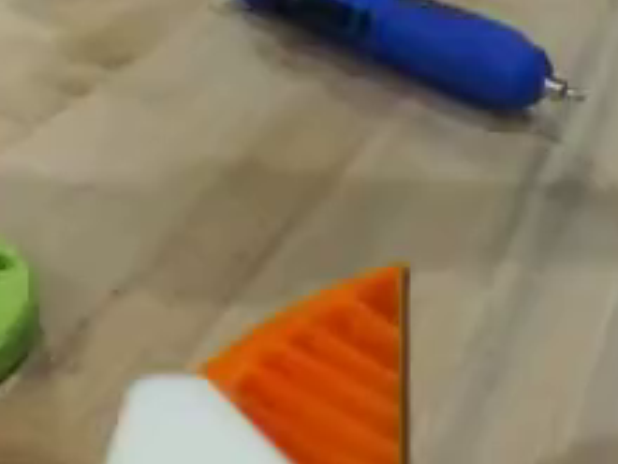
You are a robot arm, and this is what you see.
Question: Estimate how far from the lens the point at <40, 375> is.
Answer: I'd estimate 0.38 metres.

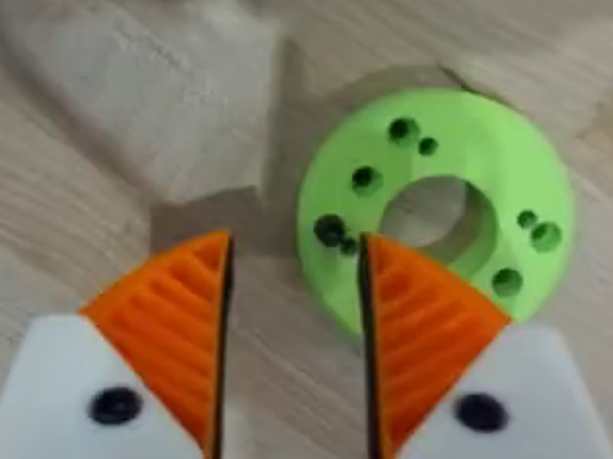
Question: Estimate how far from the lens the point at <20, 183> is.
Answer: I'd estimate 0.24 metres.

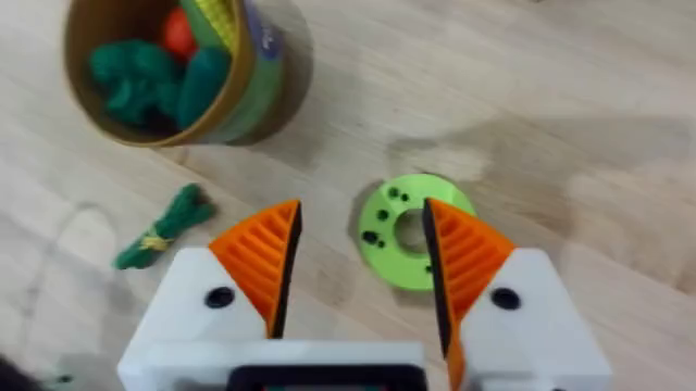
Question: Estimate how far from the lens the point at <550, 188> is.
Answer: I'd estimate 0.29 metres.

